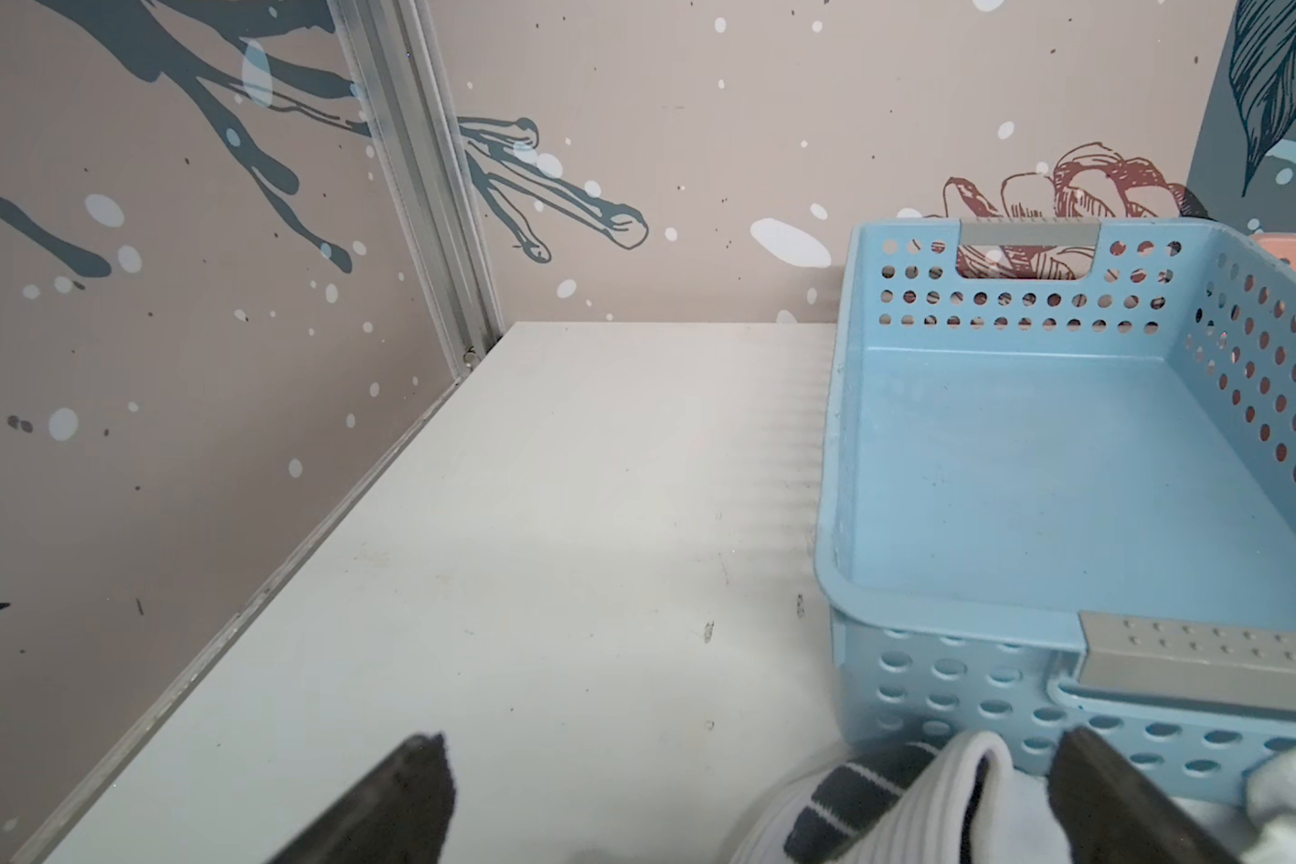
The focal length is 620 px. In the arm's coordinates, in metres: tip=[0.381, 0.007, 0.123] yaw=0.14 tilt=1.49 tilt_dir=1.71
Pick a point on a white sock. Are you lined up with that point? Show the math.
White sock: pixel (875, 841)
Where the gripper would land if lowered vertically: below the picture
Gap right in the picture ≈ 0.029 m
Gap up in the picture ≈ 0.018 m
Picture right, in the arm's axes = (cos(yaw), sin(yaw)) = (cos(0.14), sin(0.14)) = (0.990, 0.140)
Picture up, in the arm's axes = (-sin(yaw), cos(yaw)) = (-0.140, 0.990)
Move = gap right × picture right + gap up × picture up = 0.029 × (0.990, 0.140) + 0.018 × (-0.140, 0.990) = (0.026, 0.022) m
Goal = tip + move = (0.381, 0.007) + (0.026, 0.022) = (0.407, 0.029) m
Length of the move = √(0.026² + 0.022²) = 0.034 m
Lined up (within 0.02 m)? 0.034 ≥ 0.02, so no
